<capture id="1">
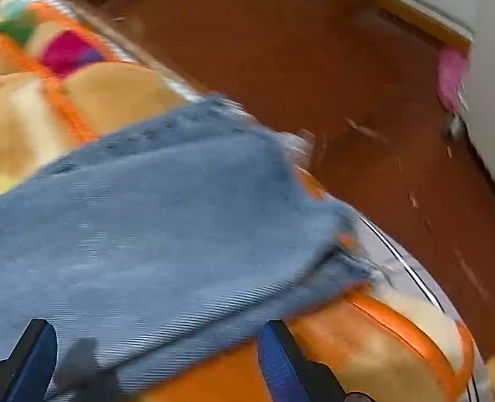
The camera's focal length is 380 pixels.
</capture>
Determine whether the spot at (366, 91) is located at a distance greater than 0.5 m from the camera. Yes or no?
Yes
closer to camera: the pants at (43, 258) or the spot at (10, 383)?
spot at (10, 383)
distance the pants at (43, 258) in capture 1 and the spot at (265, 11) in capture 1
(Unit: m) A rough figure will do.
1.21
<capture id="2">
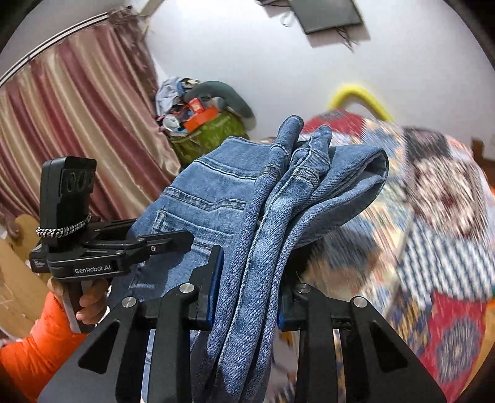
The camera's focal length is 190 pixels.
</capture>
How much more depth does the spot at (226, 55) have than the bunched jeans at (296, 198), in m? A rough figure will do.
1.09
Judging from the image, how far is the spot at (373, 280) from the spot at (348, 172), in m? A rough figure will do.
0.20
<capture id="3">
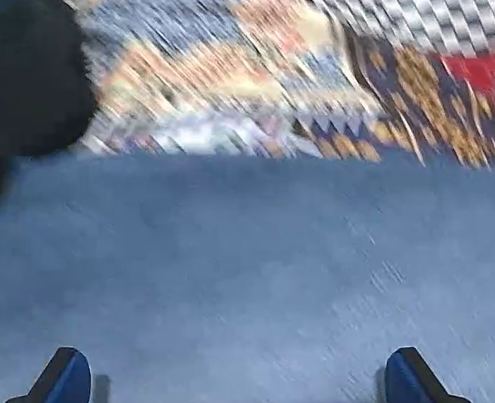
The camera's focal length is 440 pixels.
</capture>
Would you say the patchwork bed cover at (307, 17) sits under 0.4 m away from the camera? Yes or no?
Yes
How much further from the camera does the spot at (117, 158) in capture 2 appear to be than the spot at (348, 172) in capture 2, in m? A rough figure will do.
1.21
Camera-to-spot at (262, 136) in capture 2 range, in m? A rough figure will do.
1.67
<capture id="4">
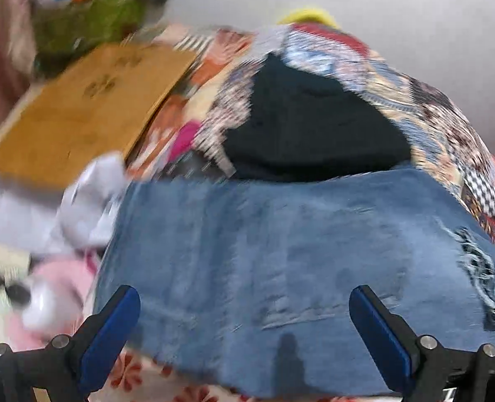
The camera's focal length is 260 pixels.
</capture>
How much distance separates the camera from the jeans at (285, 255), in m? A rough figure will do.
0.20
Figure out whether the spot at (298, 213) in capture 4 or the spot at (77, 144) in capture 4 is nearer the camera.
spot at (298, 213) in capture 4
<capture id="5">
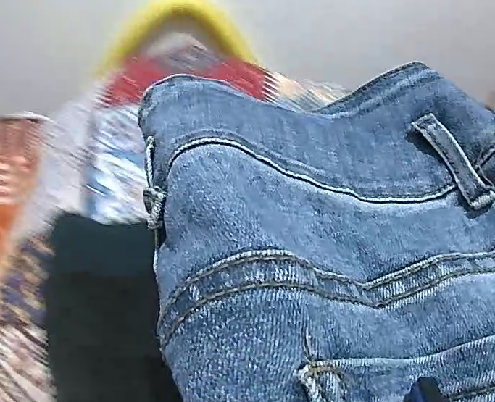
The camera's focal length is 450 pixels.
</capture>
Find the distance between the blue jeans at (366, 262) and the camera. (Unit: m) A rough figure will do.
0.14
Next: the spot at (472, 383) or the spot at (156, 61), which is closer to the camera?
spot at (472, 383)
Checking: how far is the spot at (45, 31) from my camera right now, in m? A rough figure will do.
1.20
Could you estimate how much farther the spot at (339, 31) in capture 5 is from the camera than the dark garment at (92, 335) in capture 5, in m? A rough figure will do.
1.07
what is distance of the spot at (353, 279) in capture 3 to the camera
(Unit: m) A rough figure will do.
0.14
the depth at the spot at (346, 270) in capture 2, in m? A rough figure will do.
0.25
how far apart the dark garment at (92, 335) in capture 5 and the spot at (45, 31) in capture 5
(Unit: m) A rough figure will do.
1.18
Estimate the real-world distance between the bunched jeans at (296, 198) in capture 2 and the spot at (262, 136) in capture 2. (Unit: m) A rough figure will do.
1.69
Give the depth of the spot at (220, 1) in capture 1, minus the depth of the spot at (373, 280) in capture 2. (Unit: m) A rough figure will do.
1.02
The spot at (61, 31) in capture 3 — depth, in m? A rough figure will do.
0.24
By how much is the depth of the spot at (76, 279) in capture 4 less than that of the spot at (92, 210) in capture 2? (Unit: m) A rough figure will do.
0.91
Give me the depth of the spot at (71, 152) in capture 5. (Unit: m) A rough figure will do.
0.55
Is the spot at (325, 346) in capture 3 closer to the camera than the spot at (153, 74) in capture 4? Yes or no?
Yes
